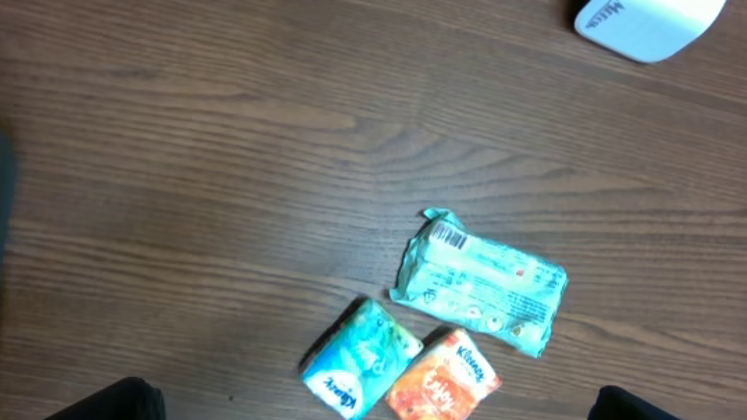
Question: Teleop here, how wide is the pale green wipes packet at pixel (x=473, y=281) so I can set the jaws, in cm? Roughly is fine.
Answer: The pale green wipes packet at pixel (x=473, y=281): about 6 centimetres.

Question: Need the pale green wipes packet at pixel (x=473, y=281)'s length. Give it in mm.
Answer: Best guess, 119 millimetres.

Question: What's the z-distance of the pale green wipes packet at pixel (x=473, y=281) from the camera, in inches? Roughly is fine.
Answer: Depth: 13 inches.

